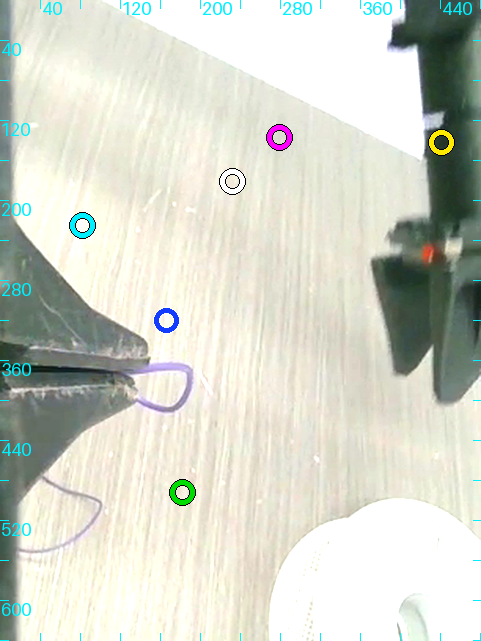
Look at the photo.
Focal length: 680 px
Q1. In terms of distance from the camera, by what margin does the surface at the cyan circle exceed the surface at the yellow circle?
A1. 227 millimeters.

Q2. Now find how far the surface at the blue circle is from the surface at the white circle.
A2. 202 millimeters.

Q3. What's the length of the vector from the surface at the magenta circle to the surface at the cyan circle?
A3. 294 millimeters.

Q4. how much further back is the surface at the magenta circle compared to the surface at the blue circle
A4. 201 millimeters.

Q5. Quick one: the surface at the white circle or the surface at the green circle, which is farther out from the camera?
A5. The surface at the white circle.

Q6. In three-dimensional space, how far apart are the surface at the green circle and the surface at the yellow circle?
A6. 316 millimeters.

